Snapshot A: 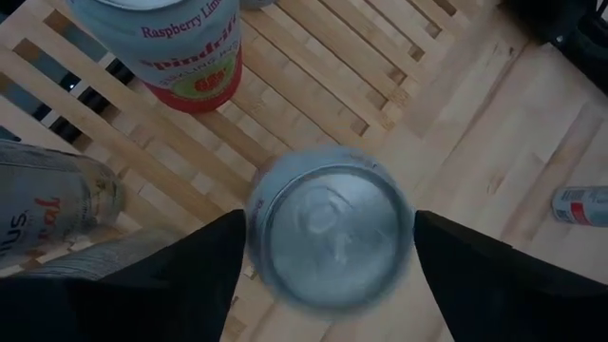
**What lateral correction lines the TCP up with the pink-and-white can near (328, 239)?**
0.3 cm left.

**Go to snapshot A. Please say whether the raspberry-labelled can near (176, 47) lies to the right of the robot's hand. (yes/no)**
No.

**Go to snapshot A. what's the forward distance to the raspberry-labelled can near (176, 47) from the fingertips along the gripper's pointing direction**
3.1 cm.

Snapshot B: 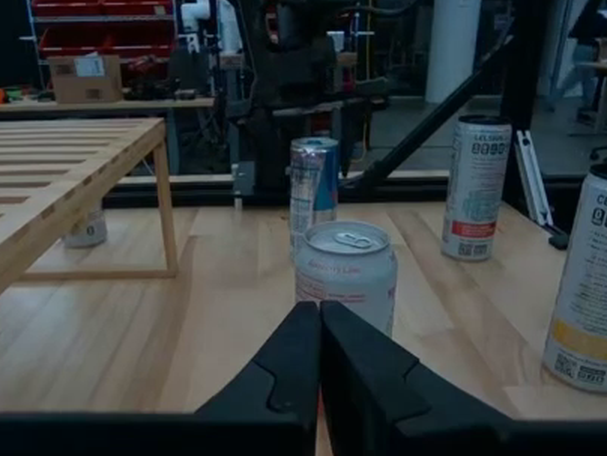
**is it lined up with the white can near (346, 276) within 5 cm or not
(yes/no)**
No.

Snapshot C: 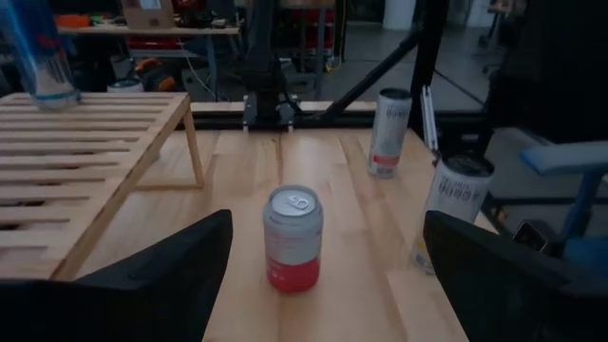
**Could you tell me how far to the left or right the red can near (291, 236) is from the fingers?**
2.5 cm left.

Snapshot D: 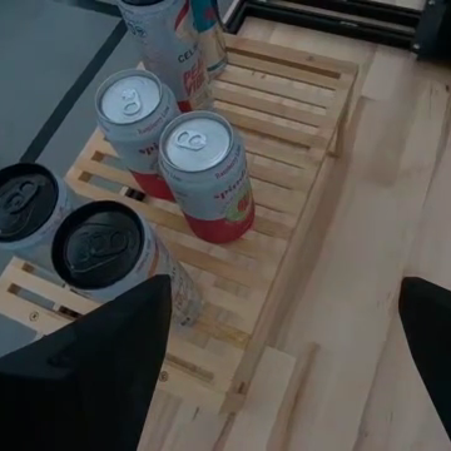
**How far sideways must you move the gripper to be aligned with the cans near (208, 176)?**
4.6 cm left.

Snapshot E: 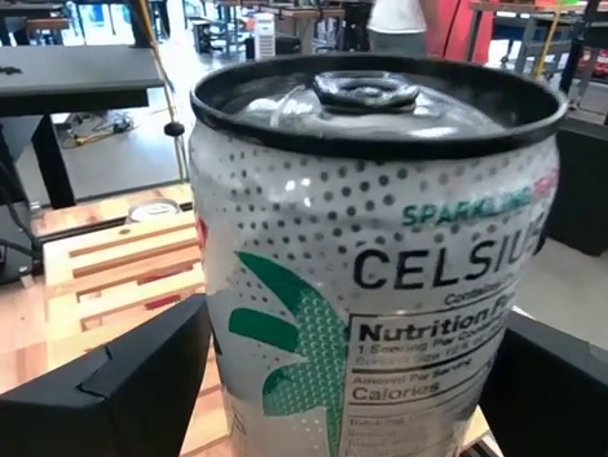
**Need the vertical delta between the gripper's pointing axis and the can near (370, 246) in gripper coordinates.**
3.6 cm up.

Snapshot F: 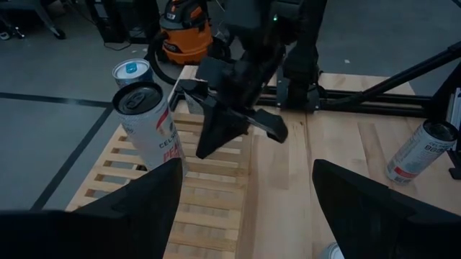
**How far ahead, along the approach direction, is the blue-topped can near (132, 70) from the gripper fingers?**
23.6 cm.

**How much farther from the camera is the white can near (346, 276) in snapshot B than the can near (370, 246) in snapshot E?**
23.2 cm.

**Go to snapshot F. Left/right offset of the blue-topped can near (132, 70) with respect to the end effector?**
15.0 cm left.

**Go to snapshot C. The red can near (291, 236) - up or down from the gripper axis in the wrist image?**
Down.

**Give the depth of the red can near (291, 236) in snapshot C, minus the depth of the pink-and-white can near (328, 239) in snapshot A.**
21.6 cm.

